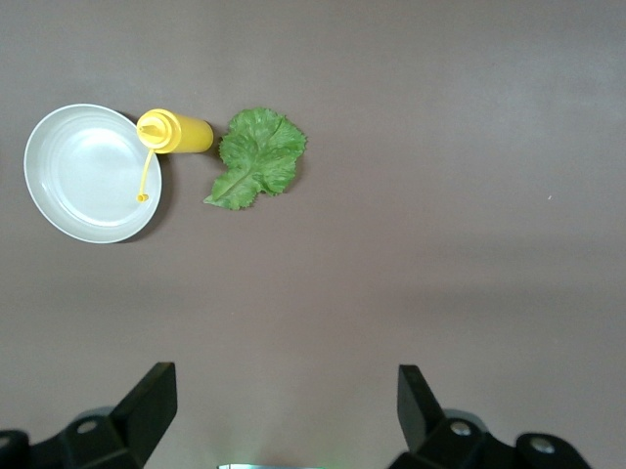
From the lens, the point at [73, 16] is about 515 millimeters away.
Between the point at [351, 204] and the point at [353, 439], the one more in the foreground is the point at [351, 204].
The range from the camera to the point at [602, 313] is 580 millimeters.
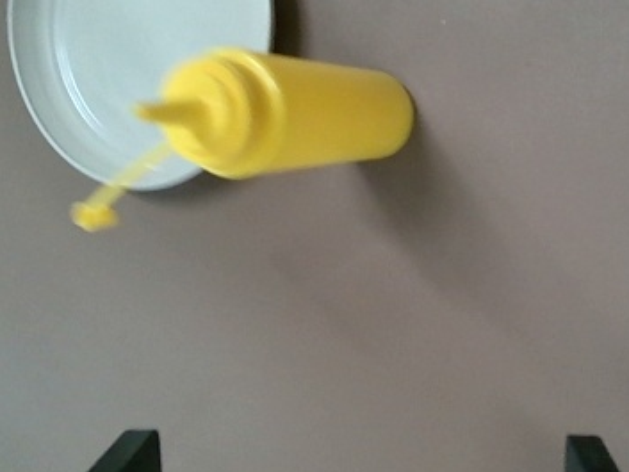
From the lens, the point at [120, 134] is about 442 millimeters away.
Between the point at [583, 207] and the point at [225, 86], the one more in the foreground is the point at [225, 86].
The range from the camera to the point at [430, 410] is 369 millimeters.
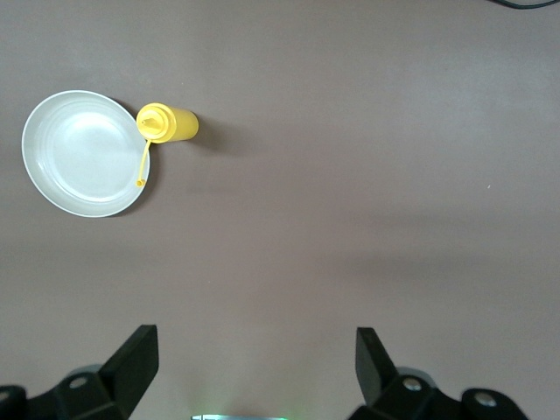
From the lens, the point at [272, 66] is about 520 millimeters away.
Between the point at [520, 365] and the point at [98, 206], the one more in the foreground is the point at [98, 206].
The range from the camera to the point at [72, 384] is 103 millimeters.
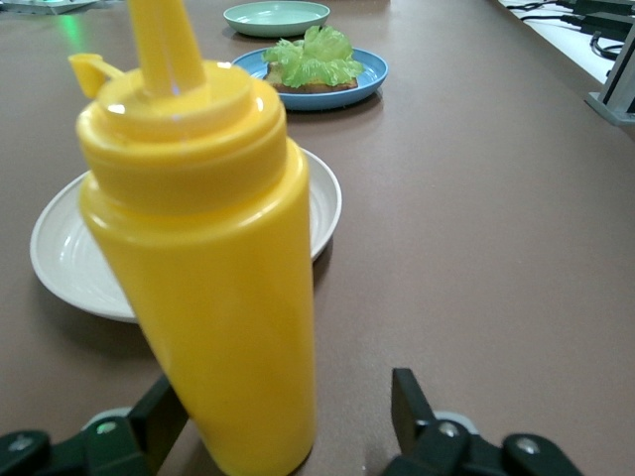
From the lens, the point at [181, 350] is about 98 millimeters away.
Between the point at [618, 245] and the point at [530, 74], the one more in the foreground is the point at [618, 245].
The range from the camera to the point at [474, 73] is 527 millimeters.
